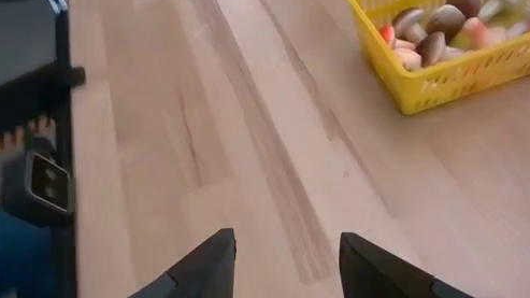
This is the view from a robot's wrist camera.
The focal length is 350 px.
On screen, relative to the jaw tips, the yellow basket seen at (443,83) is higher.
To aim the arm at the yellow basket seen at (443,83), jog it 11 cm right and 4 cm up.
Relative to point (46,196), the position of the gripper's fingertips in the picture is lower.
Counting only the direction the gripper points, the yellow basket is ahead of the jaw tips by 14 cm.
